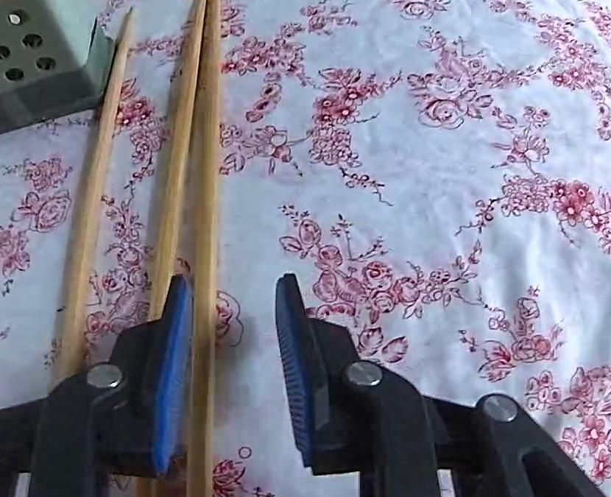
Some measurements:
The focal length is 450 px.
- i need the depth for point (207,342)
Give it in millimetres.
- 137 millimeters
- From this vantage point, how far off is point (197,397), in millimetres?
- 129 millimeters
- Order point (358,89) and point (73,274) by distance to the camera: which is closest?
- Point (73,274)
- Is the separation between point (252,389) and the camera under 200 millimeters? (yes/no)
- Yes
